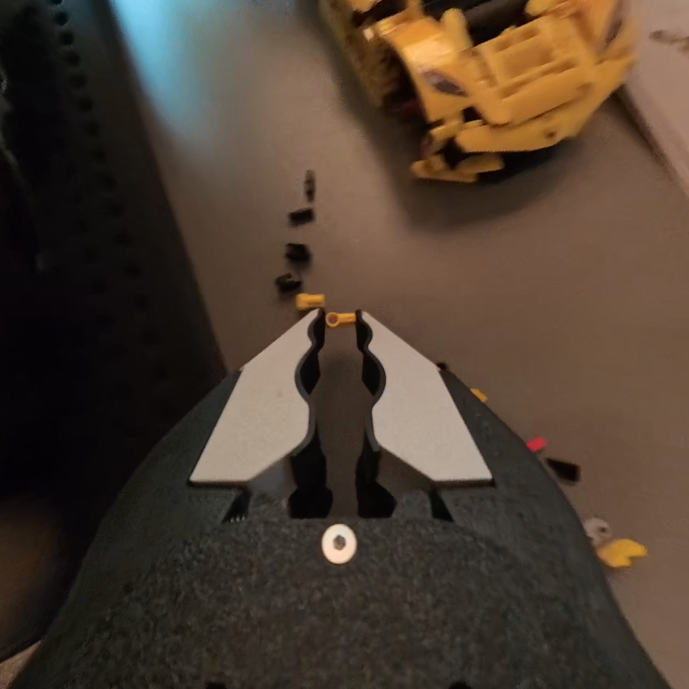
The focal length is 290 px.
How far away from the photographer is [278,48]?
21.8cm

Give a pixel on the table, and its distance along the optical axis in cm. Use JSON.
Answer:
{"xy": [522, 298], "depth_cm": 16.7}

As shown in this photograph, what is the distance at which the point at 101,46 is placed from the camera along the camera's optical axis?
0.208 metres

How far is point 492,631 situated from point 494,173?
0.219 meters

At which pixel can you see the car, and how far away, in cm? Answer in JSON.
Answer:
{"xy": [503, 85], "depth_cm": 14.9}

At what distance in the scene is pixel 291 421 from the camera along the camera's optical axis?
7.7 cm

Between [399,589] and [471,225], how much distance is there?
0.187 meters

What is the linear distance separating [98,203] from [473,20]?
0.238m

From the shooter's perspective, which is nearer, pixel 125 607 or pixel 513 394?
pixel 125 607

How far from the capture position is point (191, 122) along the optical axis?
0.210 m

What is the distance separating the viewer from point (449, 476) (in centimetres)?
6.4

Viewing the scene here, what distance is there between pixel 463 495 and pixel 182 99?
0.301 meters

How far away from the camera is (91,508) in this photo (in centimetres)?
14.2

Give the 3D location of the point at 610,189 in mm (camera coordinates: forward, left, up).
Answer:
(175, -161, 94)

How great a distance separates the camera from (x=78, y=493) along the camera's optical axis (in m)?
0.144

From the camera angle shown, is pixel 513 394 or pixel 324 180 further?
pixel 324 180

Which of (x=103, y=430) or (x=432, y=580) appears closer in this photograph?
(x=432, y=580)

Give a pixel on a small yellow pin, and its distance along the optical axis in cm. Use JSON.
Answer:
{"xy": [340, 318], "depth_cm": 14.8}

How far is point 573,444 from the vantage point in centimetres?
14.9

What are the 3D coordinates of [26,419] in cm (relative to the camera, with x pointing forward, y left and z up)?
(15.3, 16.8, -4.0)
